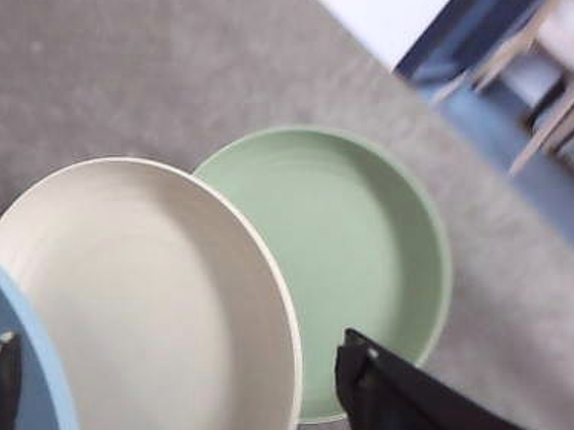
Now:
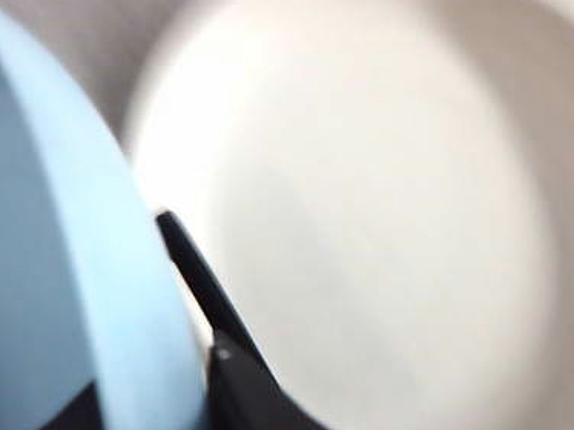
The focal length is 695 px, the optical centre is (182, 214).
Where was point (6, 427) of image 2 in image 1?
out of view
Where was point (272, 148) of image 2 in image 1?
[70, 284]
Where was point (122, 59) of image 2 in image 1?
out of view
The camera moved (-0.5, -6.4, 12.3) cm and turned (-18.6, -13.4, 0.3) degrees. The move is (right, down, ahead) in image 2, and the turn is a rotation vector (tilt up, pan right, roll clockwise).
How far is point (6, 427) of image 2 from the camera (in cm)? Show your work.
Match in image 1: out of view, so can't triangulate
Depth by eye ~ 20.2 cm
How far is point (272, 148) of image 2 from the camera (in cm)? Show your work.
Match in image 1: (70, 284)
Lens distortion: small
Corrected for the turn = (70, 284) rotated by (18.6, 13.4, -0.3) degrees = (234, 55)
Parallax in y = 55 - 148 = -93 px
Pixels from centre = 55 - 214 = -159 px
Depth = (focal length * move down - pixels from centre * move ahead) / parallax = (695 * (-6.4) - (-159) * 12.3) / (-93) = (-4448 - (-1955.7)) / (-93) = -2492.3 / (-93) = 26.8 cm
